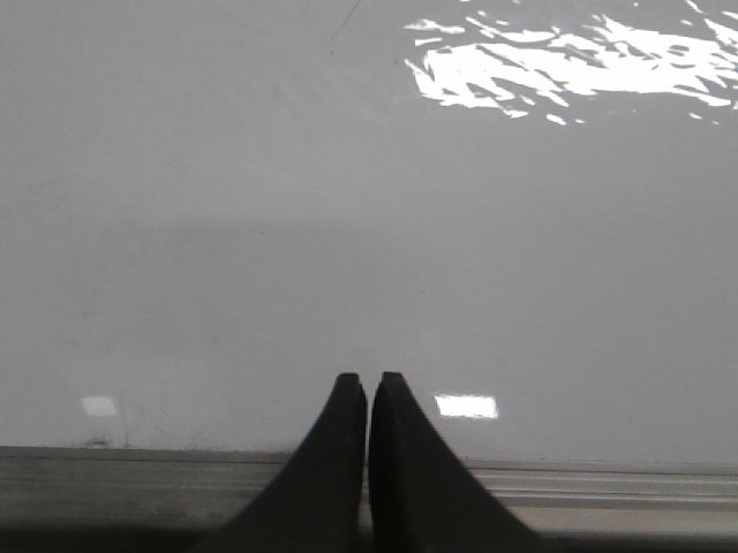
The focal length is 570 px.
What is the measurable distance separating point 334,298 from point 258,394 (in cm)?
3.3

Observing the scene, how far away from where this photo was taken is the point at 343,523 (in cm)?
6.5

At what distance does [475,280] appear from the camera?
15.5 cm

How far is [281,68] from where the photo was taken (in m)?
0.167

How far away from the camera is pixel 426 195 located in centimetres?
15.9

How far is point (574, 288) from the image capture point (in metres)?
0.154

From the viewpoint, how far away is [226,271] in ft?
0.521

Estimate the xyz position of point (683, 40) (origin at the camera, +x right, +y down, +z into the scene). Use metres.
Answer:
(0.092, -0.063, 0.169)

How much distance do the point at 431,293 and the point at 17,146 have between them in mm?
126

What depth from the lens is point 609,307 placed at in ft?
0.511

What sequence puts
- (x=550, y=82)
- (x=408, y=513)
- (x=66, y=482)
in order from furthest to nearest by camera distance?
(x=550, y=82), (x=66, y=482), (x=408, y=513)

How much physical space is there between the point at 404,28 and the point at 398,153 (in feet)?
0.127

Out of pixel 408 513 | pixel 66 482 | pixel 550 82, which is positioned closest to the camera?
pixel 408 513

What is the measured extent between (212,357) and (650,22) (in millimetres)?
160

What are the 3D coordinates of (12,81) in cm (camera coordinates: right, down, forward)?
(-10.5, -5.1, 16.9)

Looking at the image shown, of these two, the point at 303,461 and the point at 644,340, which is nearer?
the point at 303,461

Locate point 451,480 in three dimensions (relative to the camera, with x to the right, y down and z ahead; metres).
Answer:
(0.011, 0.030, 0.076)

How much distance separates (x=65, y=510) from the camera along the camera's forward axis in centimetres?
14.1

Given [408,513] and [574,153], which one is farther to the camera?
[574,153]

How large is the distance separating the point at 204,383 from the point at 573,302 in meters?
0.103

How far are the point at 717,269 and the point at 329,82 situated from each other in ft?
0.395

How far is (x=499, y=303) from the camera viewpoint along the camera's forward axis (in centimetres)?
15.4
